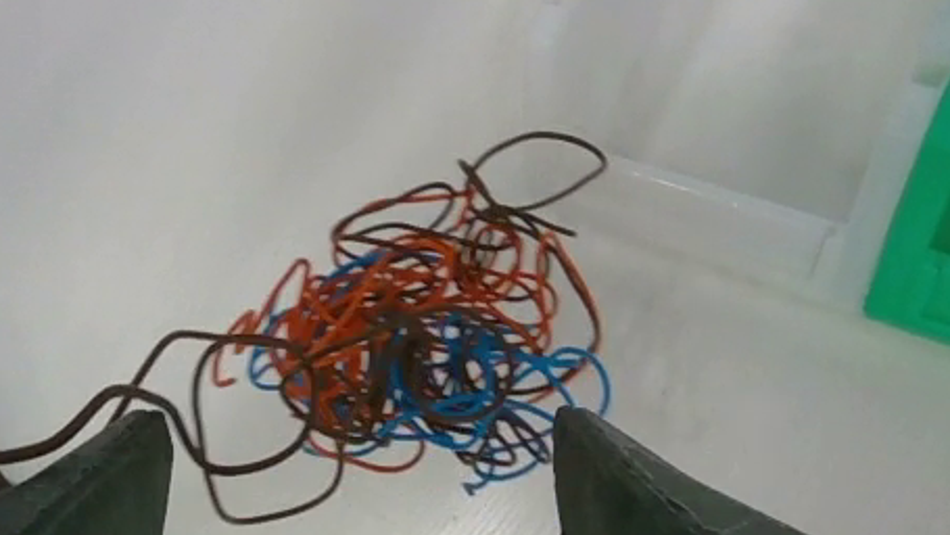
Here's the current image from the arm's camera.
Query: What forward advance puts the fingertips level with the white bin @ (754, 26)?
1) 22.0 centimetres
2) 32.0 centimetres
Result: 1
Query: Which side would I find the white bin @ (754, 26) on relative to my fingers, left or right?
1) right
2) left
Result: 1
